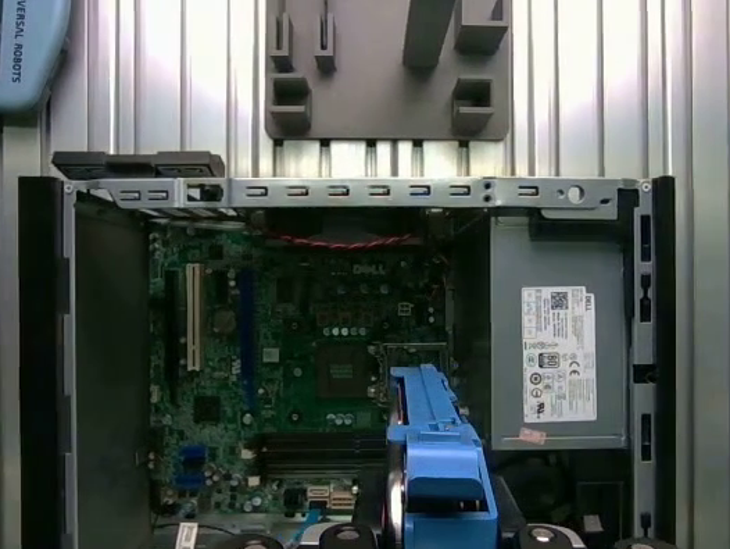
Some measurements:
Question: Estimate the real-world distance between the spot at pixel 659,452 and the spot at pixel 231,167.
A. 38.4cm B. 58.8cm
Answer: A.

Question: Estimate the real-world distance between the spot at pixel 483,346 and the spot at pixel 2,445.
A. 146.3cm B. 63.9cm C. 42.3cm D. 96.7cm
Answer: C.

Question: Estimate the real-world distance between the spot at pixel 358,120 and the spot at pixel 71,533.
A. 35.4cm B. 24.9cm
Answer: A.

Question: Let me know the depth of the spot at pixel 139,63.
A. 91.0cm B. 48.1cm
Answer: B.

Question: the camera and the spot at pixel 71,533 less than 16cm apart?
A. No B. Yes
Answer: A.

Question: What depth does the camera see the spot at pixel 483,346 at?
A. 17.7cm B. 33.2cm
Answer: B.

